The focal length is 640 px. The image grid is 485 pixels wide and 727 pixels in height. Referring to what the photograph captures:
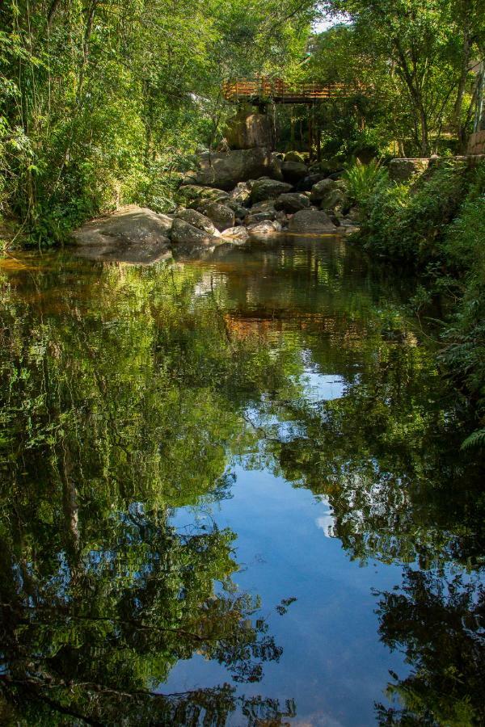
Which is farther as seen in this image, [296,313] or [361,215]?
[361,215]

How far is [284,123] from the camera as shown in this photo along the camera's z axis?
115 feet

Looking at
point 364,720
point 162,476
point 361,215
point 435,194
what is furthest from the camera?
point 361,215

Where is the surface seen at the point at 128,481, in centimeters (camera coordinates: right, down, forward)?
(-61, 64, 348)

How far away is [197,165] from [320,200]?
22.0 ft

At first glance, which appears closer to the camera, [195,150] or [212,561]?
[212,561]

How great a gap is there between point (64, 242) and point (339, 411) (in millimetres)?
12824

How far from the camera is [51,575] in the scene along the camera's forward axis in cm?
264

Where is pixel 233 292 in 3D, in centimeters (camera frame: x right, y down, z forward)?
(-14, -109, 976)

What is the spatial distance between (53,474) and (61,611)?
4.01 ft

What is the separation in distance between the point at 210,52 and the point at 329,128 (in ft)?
34.7

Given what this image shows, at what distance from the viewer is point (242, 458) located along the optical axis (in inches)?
151

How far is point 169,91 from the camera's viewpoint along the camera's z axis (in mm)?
21016

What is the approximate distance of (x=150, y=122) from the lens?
20469 millimetres

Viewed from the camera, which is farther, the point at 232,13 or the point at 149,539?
the point at 232,13

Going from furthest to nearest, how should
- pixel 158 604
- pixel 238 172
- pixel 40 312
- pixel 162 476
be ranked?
pixel 238 172 > pixel 40 312 > pixel 162 476 > pixel 158 604

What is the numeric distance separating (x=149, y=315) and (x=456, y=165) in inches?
270

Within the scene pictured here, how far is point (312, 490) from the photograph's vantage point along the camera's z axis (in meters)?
3.46

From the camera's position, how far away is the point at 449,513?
3170 mm

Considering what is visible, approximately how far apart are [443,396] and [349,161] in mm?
26004

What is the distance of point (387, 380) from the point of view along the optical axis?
5.24 metres

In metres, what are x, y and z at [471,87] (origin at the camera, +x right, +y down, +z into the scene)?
(9.47, -11.41, 26.58)

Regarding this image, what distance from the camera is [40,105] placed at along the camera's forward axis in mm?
12391
